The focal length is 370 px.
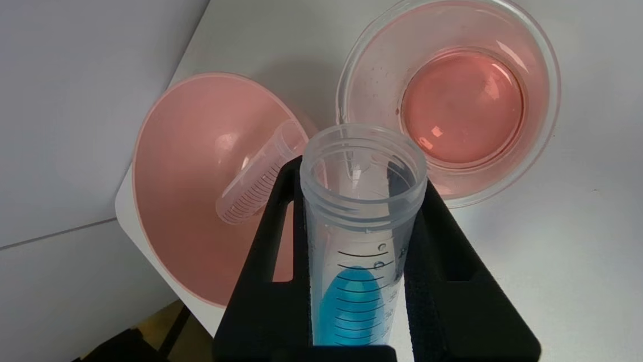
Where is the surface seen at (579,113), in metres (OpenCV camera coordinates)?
(0.147, -0.038, 0.206)

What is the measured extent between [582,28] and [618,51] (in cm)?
2.2

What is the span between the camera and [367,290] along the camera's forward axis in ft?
0.346

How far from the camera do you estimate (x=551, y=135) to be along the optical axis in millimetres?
213

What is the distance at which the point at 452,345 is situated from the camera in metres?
0.064

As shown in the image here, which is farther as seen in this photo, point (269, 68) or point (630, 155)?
point (269, 68)

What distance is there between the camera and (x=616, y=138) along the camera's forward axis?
20.1 centimetres

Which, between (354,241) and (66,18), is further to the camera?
(66,18)

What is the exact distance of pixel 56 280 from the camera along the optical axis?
402mm

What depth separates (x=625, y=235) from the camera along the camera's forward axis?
0.206 meters

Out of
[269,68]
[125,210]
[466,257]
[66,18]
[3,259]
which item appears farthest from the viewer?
[125,210]

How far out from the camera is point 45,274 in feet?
1.244

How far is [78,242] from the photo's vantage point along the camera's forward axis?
385 millimetres

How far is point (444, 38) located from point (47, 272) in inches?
17.18

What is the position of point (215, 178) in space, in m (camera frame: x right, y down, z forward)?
(-0.085, -0.002, 0.292)

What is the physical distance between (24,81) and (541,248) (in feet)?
1.121
